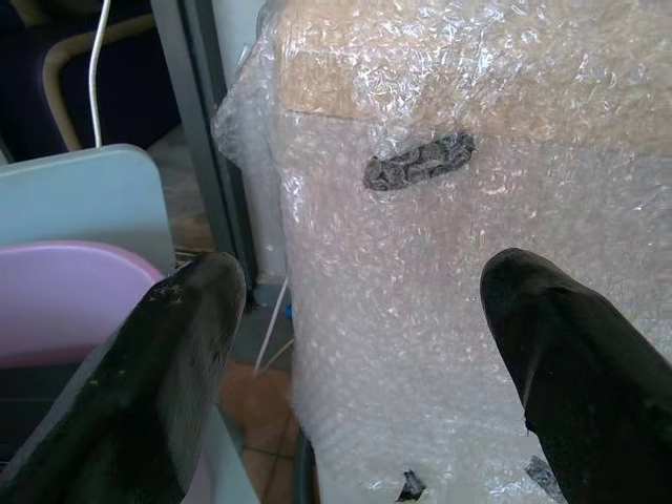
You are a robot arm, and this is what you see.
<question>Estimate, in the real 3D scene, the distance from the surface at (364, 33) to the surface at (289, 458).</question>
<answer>33.7 inches</answer>
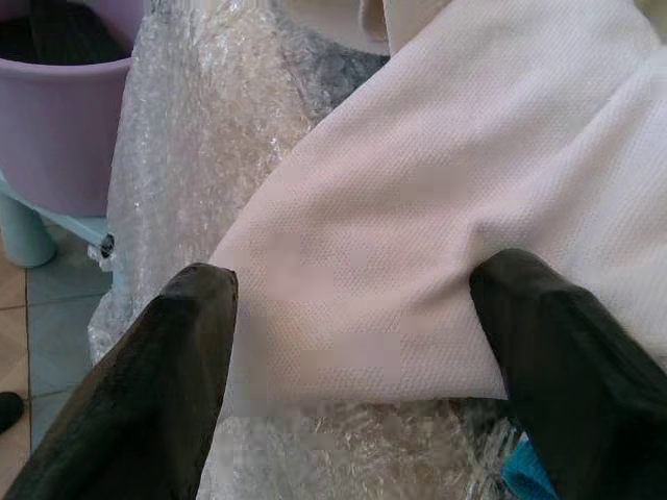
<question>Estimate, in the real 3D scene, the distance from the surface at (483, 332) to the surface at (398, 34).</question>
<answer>3.2 inches</answer>
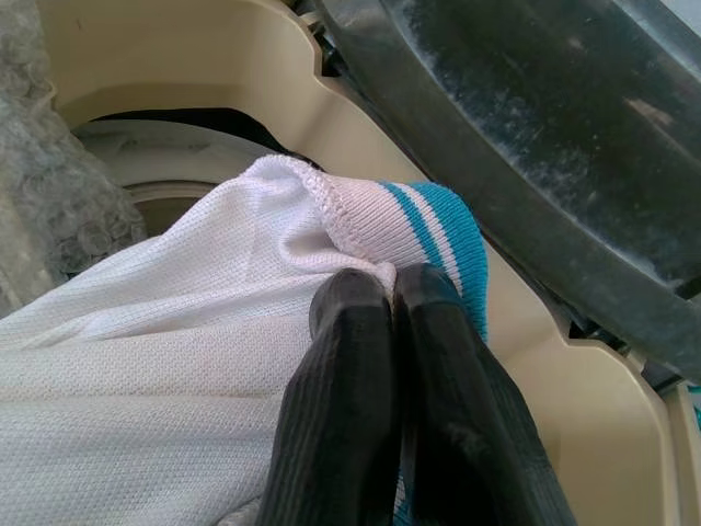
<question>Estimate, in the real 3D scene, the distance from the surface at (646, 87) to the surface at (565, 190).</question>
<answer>3.2 inches</answer>
